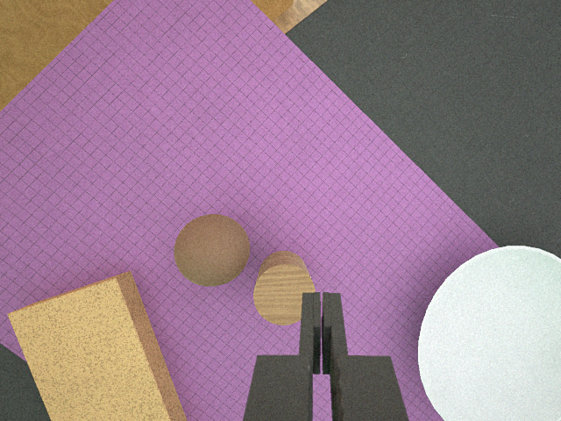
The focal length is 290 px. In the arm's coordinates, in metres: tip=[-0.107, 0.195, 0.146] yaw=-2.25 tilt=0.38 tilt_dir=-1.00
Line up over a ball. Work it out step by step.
Ball: at (211, 250)
Going straight down, the gripper lands at: (295, 248)
Gap right in the image ≈ -0.062 m
Gap up in the image ≈ 0.009 m
Image right, in the arm's axes = (cos(yaw), sin(yaw)) = (cos(-2.25), sin(-2.25)) = (-0.628, -0.778)
Image up, in the arm's axes = (-sin(yaw), cos(yaw)) = (0.778, -0.628)
Move = gap right × image right + gap up × image up = -0.062 × (-0.628, -0.778) + 0.009 × (0.778, -0.628) = (0.046, 0.043) m
Goal = tip + move = (-0.107, 0.195) + (0.046, 0.043) = (-0.061, 0.238) m
Distance to move = √(0.046² + 0.043²) = 0.063 m
Lined up before moving (within 0.02 m)? 0.063 ≥ 0.02, so no
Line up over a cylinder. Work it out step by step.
Cylinder: at (281, 288)
Going straight down, the gripper lands at: (295, 248)
Gap right in the image ≈ -0.013 m
Gap up in the image ≈ -0.019 m
Image right, in the arm's axes = (cos(yaw), sin(yaw)) = (cos(-2.25), sin(-2.25)) = (-0.628, -0.778)
Image up, in the arm's axes = (-sin(yaw), cos(yaw)) = (0.778, -0.628)
Move = gap right × image right + gap up × image up = -0.013 × (-0.628, -0.778) + (-0.019) × (0.778, -0.628) = (-0.007, 0.022) m
Goal = tip + move = (-0.107, 0.195) + (-0.007, 0.022) = (-0.114, 0.217) m
Distance to move = √((-0.007)² + 0.022²) = 0.023 m
Lined up before moving (within 0.02 m)? 0.023 ≥ 0.02, so no
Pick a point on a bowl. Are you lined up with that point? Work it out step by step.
Bowl: at (508, 338)
Going straight down, the gripper lands at: (295, 248)
Gap right in the image ≈ 0.217 m
Gap up in the image ≈ -0.094 m
Image right, in the arm's axes = (cos(yaw), sin(yaw)) = (cos(-2.25), sin(-2.25)) = (-0.628, -0.778)
Image up, in the arm's axes = (-sin(yaw), cos(yaw)) = (0.778, -0.628)
Move = gap right × image right + gap up × image up = 0.217 × (-0.628, -0.778) + (-0.094) × (0.778, -0.628) = (-0.209, -0.110) m
Goal = tip + move = (-0.107, 0.195) + (-0.209, -0.110) = (-0.316, 0.085) m
Distance to move = √((-0.209)² + (-0.110)²) = 0.236 m
Lined up (within 0.02 m)? 0.236 ≥ 0.02, so no
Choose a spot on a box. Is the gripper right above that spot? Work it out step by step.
Box: at (97, 355)
Going straight down, the gripper lands at: (295, 248)
Gap right in the image ≈ -0.155 m
Gap up in the image ≈ -0.079 m
Image right, in the arm's axes = (cos(yaw), sin(yaw)) = (cos(-2.25), sin(-2.25)) = (-0.628, -0.778)
Image up, in the arm's axes = (-sin(yaw), cos(yaw)) = (0.778, -0.628)
Move = gap right × image right + gap up × image up = -0.155 × (-0.628, -0.778) + (-0.079) × (0.778, -0.628) = (0.036, 0.170) m
Goal = tip + move = (-0.107, 0.195) + (0.036, 0.170) = (-0.071, 0.365) m
Distance to move = √(0.036² + 0.170²) = 0.174 m
Lined up (within 0.02 m)? 0.174 ≥ 0.02, so no
